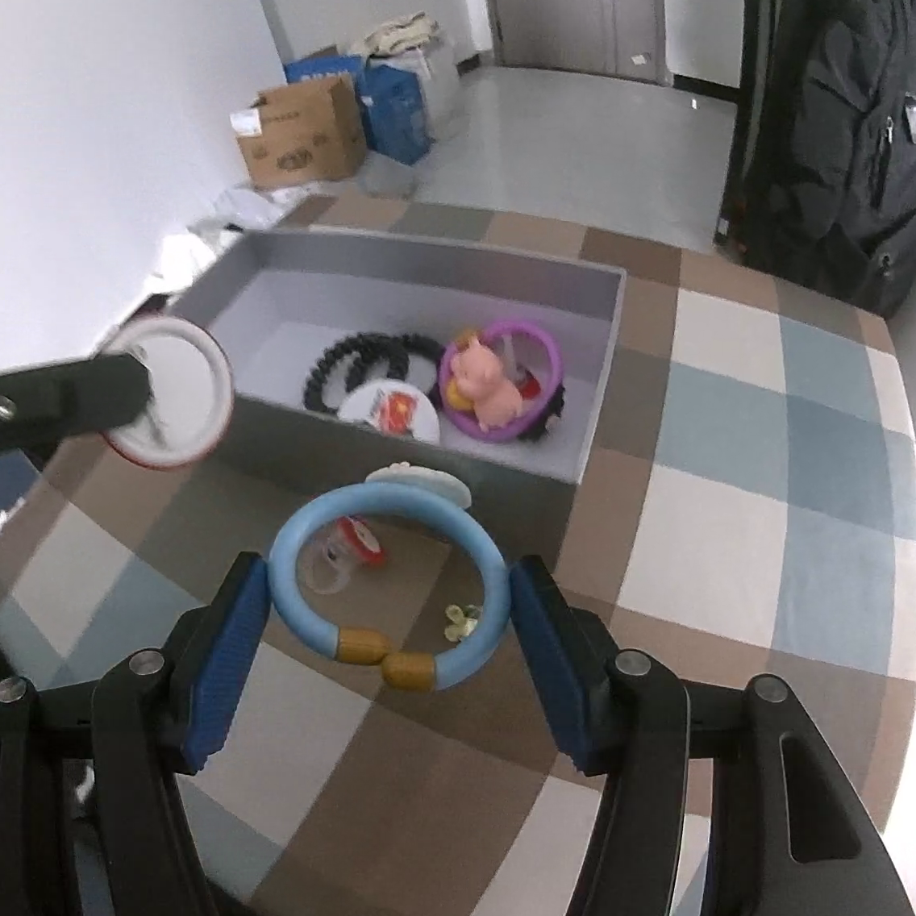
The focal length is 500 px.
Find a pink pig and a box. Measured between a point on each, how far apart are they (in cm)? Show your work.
Pink pig: at (480, 371), depth ≈ 18.8 cm
Box: at (300, 134), depth ≈ 95.3 cm
Gap across the image ≈ 69.0 cm
Depth gap = 95.3 - 18.8 = 76.5 cm
Total distance = √(gap across the image² + depth gap²) = √(69.0² + 76.5²) = 103.0 cm
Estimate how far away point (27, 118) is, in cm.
60.5
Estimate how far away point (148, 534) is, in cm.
20.6
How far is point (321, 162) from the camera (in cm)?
100.6
